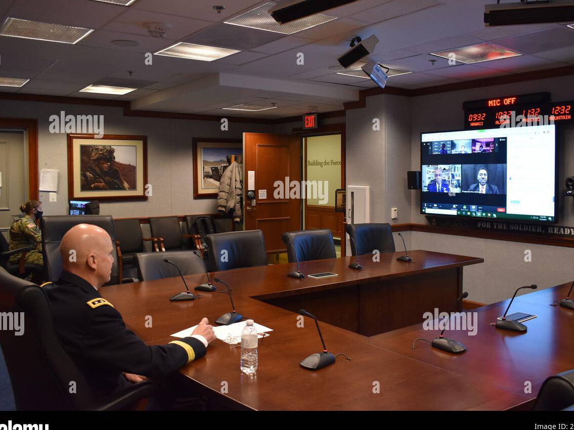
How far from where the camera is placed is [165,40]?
429 centimetres

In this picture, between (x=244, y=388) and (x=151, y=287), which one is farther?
(x=151, y=287)

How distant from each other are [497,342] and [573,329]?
512 mm

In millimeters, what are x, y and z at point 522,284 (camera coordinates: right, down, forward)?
(2600, 766, 5573)

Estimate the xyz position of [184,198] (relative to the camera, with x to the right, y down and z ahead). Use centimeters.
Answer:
(-166, -26, 837)

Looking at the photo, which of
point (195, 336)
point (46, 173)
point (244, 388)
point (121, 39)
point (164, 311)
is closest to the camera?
point (244, 388)

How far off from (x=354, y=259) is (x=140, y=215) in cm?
449

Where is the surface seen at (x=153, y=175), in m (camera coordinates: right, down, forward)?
(-2.08, -0.62, 8.02)

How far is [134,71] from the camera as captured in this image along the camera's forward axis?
5513mm

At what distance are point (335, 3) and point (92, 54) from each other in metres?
2.78

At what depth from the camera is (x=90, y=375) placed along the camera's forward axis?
1951mm

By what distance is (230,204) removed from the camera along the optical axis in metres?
8.36

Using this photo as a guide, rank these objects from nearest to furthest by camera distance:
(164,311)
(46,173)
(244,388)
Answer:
(244,388)
(164,311)
(46,173)

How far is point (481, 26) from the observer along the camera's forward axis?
3.85 m

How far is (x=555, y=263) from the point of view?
5223 mm

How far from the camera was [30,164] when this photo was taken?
7003 mm

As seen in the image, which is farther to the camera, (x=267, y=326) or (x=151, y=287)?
(x=151, y=287)

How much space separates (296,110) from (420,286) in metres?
4.40

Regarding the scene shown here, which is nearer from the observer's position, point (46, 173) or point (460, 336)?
point (460, 336)

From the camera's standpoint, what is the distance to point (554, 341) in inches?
92.8

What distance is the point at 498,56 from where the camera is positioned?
4788mm

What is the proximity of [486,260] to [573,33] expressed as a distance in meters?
2.75

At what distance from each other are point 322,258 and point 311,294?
120 centimetres
